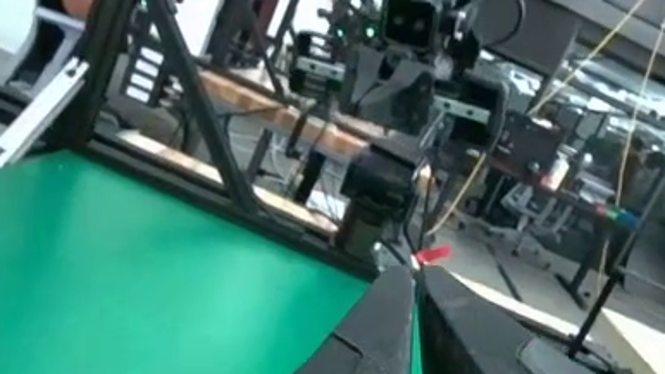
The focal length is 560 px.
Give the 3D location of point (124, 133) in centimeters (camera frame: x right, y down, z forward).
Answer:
(-26.9, -6.9, 75.3)

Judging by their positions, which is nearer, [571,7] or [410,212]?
[410,212]

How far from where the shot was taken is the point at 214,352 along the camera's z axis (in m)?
0.420

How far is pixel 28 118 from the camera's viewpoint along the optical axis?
602 mm

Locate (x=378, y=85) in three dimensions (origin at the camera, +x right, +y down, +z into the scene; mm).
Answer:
(36, -78, 433)

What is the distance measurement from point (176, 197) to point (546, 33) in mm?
4242

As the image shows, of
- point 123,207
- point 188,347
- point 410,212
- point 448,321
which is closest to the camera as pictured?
point 448,321

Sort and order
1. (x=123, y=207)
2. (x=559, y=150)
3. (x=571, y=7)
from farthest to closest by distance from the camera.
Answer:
(x=571, y=7), (x=559, y=150), (x=123, y=207)

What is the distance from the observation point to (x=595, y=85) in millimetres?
4318

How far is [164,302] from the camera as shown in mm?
457

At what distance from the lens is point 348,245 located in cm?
67.3

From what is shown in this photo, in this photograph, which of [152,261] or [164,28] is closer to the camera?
[152,261]

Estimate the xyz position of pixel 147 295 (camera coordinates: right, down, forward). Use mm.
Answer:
(-146, 86, 455)

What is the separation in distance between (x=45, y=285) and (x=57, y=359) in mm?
83

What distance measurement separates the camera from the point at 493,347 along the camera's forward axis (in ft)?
0.228

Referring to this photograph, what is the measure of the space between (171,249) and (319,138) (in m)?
1.115

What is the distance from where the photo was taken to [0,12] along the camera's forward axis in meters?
4.010

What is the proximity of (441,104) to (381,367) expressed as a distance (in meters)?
0.411

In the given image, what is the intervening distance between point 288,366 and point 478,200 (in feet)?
13.602

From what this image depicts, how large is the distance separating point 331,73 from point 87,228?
261 mm

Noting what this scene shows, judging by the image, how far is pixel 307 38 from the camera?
1.582 feet

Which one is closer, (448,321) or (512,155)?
(448,321)

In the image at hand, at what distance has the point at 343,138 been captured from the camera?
162.7 centimetres
